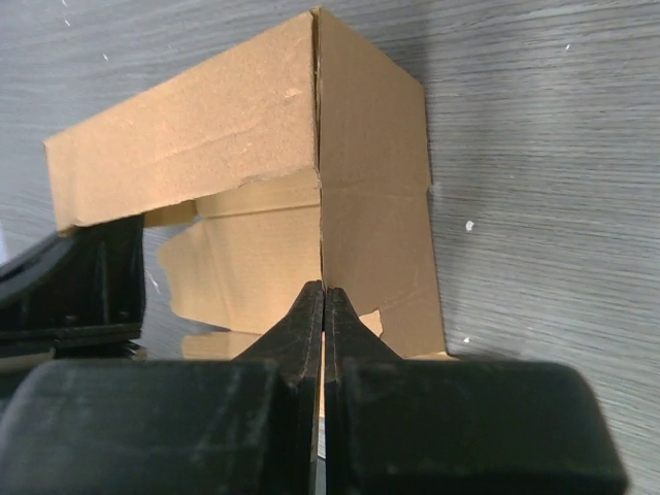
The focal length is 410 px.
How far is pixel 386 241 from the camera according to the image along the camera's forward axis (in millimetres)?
168

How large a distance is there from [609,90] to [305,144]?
0.407 ft

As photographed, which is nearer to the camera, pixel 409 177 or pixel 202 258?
pixel 409 177

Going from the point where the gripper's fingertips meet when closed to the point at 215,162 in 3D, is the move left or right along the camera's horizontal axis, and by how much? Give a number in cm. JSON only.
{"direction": "left", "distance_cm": 3.9}

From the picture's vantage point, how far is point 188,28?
0.262m

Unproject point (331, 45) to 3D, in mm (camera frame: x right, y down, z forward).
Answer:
(0, -64, 127)

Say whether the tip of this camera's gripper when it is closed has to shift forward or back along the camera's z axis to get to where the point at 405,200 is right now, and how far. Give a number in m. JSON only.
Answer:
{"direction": "forward", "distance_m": 0.031}

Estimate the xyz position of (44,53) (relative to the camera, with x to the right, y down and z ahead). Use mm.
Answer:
(-257, -174, 358)

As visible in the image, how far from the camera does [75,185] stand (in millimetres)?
198

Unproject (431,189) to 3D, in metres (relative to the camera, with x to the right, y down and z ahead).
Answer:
(0.050, -0.029, 0.203)

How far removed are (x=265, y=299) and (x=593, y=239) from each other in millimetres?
198

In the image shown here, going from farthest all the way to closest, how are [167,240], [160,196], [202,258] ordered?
[167,240] > [202,258] > [160,196]

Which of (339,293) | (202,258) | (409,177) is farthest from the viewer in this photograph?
(202,258)

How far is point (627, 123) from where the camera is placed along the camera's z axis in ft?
0.509

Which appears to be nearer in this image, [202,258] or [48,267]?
[48,267]

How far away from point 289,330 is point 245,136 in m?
0.071

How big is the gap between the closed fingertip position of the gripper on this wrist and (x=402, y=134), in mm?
79

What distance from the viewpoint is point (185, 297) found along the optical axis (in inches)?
13.03

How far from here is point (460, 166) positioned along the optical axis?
0.193 metres

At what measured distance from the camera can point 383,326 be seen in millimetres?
169

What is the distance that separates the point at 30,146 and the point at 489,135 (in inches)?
17.90

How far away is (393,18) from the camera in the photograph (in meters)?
0.192

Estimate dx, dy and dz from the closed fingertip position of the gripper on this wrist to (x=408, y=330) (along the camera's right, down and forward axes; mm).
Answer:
(39, 21, 38)

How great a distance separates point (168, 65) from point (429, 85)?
0.623 ft

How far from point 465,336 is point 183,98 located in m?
0.175

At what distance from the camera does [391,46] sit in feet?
0.642

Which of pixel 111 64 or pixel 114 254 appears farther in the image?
pixel 111 64
